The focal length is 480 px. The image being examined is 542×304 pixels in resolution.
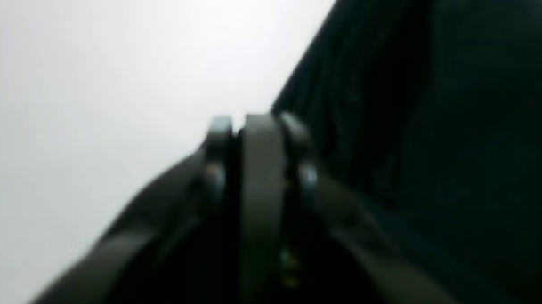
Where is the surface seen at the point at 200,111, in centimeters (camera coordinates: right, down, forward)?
(-2.0, -1.1, 13.5)

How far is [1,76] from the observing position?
125 millimetres

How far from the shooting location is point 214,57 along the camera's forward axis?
0.137m

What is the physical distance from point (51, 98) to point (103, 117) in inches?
0.57

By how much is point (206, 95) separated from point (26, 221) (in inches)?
2.30

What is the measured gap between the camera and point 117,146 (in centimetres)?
12.9

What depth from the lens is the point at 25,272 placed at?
0.389ft

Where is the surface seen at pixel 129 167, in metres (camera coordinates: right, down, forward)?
(-0.038, 0.004, 0.128)

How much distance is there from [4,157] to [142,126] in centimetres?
3.7

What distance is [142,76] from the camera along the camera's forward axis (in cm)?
13.2

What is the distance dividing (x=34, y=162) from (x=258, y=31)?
7.1 centimetres

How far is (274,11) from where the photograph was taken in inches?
5.63

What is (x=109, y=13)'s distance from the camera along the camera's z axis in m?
0.132

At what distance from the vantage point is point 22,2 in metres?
0.128

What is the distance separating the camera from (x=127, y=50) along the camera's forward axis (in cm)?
13.2

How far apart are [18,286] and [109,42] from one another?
0.069 meters

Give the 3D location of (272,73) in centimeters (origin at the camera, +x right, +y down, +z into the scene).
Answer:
(0.0, -2.3, 14.2)
